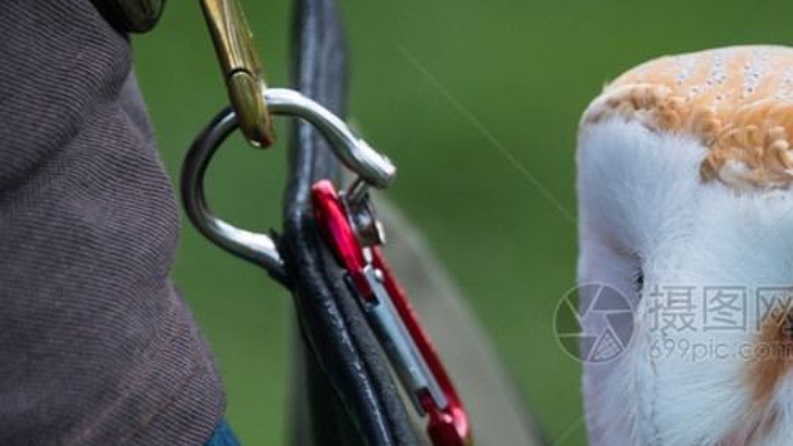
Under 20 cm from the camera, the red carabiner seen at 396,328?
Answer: no
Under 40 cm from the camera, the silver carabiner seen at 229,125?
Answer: yes
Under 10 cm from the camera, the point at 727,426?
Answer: no
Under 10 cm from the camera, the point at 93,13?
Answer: no
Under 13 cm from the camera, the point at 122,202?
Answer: no
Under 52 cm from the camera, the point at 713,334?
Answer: yes
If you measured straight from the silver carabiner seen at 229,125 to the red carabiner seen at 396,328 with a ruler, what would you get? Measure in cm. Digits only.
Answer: 3.5
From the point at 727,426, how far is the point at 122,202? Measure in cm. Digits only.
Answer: 9.6
